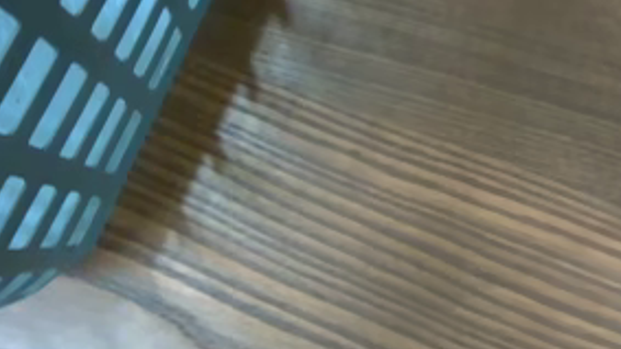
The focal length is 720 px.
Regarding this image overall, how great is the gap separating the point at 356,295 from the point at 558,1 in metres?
0.168

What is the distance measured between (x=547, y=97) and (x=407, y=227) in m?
0.089

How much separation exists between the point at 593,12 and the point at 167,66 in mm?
196

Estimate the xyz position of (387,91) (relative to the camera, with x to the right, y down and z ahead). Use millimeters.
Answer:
(36, -39, 331)

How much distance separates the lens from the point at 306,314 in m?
0.321

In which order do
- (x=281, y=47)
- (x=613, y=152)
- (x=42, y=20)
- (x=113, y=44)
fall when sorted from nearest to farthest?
(x=42, y=20) < (x=113, y=44) < (x=613, y=152) < (x=281, y=47)

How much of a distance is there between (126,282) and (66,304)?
0.088 feet

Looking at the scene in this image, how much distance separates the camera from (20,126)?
218 millimetres

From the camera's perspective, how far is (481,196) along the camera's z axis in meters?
0.318

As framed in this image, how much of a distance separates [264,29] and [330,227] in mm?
97

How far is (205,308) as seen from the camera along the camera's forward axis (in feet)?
1.072

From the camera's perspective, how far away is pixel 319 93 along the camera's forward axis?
334 millimetres

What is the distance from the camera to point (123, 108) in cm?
29.1

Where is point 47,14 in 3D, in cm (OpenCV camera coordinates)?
(-6.7, -4.2, 20.3)

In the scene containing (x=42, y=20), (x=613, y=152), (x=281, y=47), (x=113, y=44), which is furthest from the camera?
(x=281, y=47)

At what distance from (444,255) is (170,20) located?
151 millimetres

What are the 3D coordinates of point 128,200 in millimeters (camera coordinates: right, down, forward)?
(-79, 12, 338)

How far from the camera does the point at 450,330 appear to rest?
0.311m

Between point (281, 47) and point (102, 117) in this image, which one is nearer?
point (102, 117)

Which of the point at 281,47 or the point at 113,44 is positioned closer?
the point at 113,44

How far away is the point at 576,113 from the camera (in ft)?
1.041

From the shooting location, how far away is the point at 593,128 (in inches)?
12.41

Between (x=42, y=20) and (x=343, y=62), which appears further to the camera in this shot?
(x=343, y=62)
